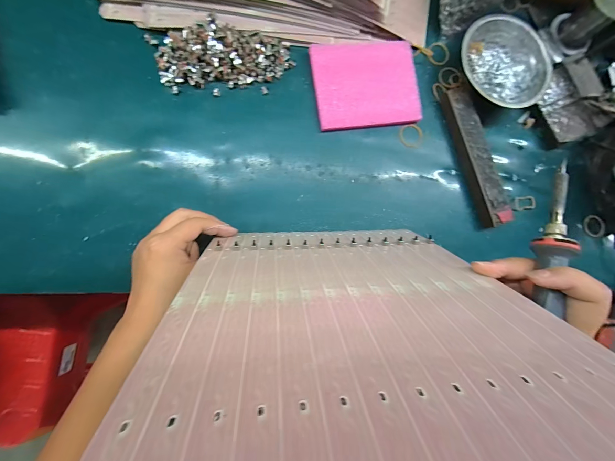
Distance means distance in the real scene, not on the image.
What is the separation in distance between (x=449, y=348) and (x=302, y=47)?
376 mm

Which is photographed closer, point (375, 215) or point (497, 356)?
point (497, 356)

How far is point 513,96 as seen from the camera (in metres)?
0.370

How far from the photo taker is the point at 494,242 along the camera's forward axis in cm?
36.0

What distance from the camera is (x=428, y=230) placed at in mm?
353

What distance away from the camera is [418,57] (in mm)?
370

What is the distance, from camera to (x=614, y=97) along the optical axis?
1.182 feet

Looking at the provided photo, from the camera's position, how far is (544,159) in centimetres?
38.1

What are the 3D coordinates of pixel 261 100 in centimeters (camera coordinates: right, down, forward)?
(-5.9, -16.7, 33.2)

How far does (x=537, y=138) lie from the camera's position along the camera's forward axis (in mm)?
380

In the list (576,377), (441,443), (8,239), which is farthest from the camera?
(8,239)

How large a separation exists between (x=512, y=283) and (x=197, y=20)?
17.49 inches

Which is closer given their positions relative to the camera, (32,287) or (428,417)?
(428,417)

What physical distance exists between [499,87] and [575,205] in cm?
21.5

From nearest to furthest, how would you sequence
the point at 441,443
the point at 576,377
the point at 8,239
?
1. the point at 441,443
2. the point at 576,377
3. the point at 8,239

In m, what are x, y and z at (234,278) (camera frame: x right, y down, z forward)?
(-0.057, 0.038, 0.202)

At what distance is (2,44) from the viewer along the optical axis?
11.54 inches

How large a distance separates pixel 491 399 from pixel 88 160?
415 mm

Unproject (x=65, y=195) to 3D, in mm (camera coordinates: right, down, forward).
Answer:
(-278, -40, 297)

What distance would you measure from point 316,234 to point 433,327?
0.181 meters

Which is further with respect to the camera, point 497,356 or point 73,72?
point 73,72

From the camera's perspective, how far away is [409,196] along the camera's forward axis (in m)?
0.348

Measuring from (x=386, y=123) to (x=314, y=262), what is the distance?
22.9cm
